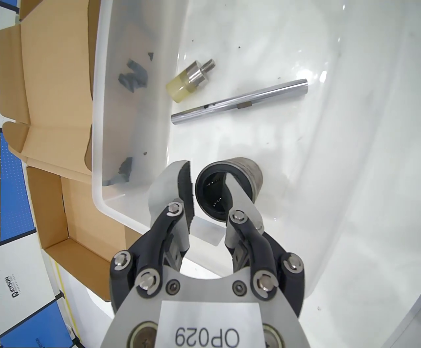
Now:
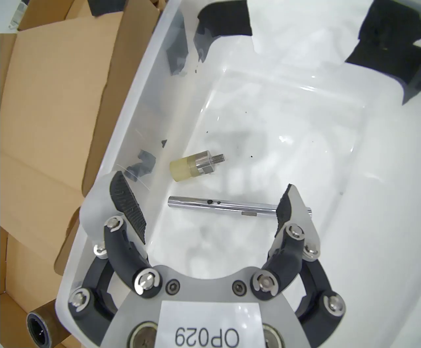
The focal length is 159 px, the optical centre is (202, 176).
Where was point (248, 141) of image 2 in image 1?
[234, 33]
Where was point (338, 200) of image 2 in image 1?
[338, 63]
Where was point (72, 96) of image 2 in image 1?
[73, 47]
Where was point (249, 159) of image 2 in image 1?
[237, 50]
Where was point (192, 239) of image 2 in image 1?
[200, 147]
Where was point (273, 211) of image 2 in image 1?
[268, 95]
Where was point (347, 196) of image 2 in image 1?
[346, 57]
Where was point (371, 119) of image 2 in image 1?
out of view
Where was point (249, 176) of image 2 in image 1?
[240, 68]
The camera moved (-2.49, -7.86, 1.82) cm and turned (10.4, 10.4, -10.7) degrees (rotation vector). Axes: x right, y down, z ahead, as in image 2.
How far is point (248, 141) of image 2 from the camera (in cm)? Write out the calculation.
Same point in image 1: (234, 33)
Lens distortion: too large to triangulate
Estimated depth ≈ 17.8 cm
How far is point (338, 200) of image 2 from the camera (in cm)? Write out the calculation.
Same point in image 1: (338, 63)
Lens distortion: too large to triangulate
Estimated depth ≈ 15.4 cm
